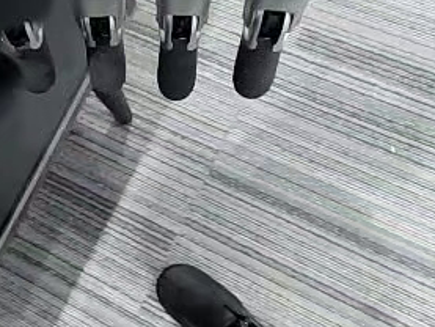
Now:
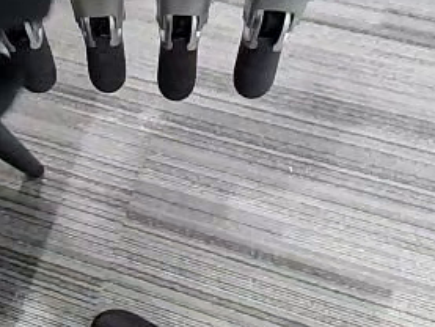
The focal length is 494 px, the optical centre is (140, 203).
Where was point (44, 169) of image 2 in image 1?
[133, 116]
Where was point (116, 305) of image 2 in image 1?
[187, 261]
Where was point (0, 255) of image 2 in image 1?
[80, 195]
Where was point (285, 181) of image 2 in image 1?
[384, 161]
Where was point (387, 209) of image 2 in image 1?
out of view
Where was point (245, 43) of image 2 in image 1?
on the gripper
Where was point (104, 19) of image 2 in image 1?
on the gripper
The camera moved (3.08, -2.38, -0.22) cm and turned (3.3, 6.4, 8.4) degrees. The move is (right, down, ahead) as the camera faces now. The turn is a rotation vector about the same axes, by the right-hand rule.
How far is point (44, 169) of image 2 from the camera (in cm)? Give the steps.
In image 1: (133, 116)
Lens distortion: small
Corrected for the turn = (133, 116) rotated by (-3.3, -6.4, -8.4) degrees = (67, 150)
Parallax in x = 67 - 44 = 23 px
Pixels from centre = 67 - 140 = -73 px
Depth = (focal length * move right - pixels from centre * move ahead) / parallax = (494 * 3.08 - (-73) * (-0.22)) / 23 = (1521.52 - 16.06) / 23 = 1505.46 / 23 = 65.5 cm
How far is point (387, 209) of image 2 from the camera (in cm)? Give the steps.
In image 1: out of view, so can't triangulate
Depth ≈ 59.5 cm
